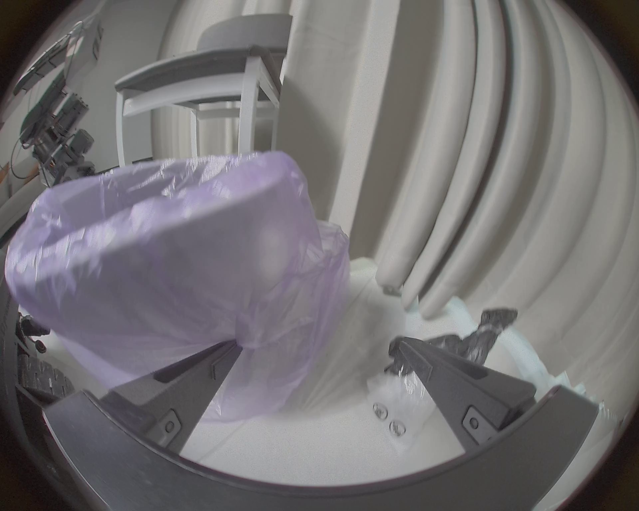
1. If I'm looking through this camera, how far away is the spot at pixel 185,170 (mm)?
Depth: 158mm.
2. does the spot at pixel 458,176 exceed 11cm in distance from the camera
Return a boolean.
True
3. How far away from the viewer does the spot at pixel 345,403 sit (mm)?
187mm.
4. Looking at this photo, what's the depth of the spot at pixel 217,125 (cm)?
Around 59.9cm.
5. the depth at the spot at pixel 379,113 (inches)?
About 8.6in from the camera.
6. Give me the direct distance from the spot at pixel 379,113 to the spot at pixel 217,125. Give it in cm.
Roughly 76.5cm.
